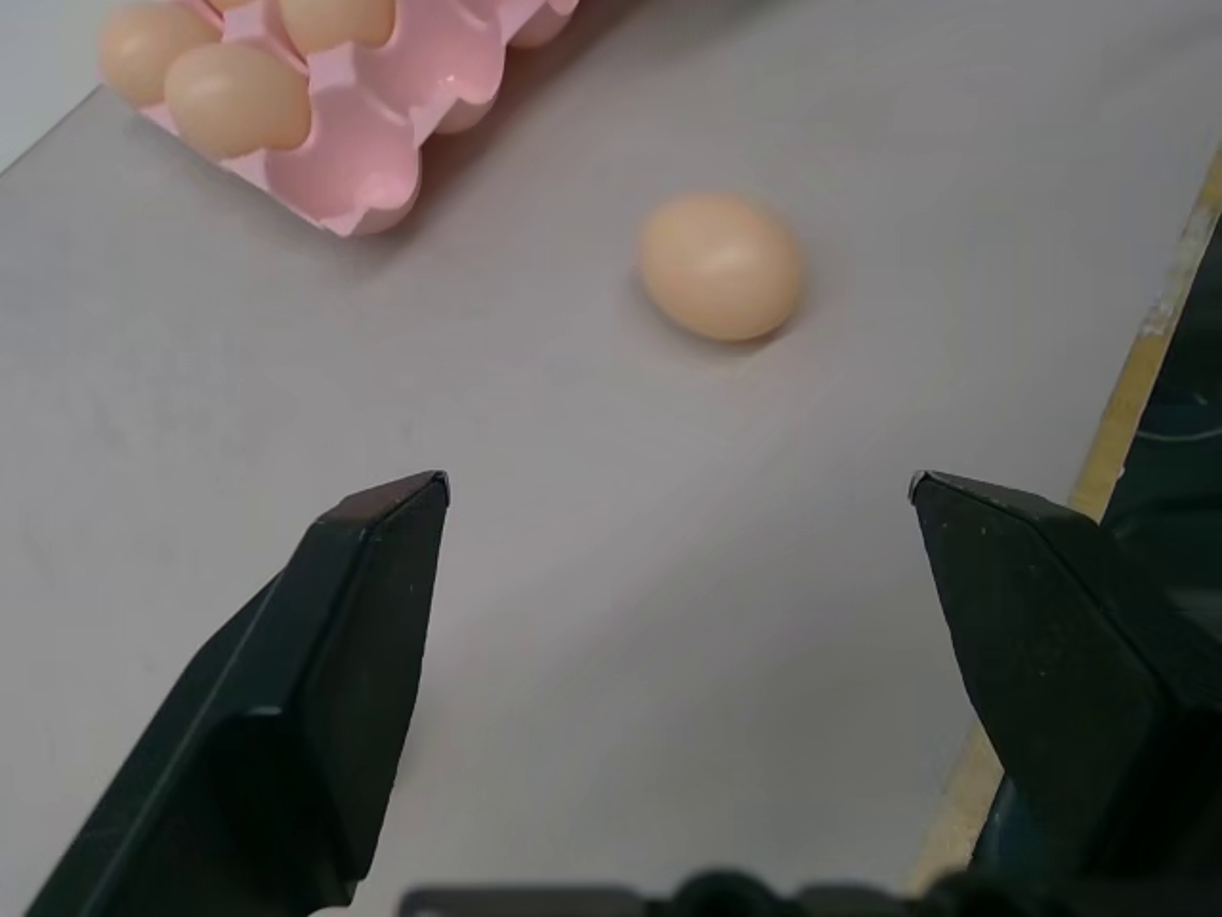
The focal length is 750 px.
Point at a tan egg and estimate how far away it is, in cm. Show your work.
Location: (722, 266)
Endpoints: (640, 268), (804, 268)
Size in the image = 804 - 640 = 164 px
Real size ≈ 4.4 cm
Depth = focal length * real size / size in the image = 750 * 4.4 / 164 = 20.1 cm
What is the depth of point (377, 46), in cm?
25.1
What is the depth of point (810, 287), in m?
0.222
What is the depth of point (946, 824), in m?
0.168
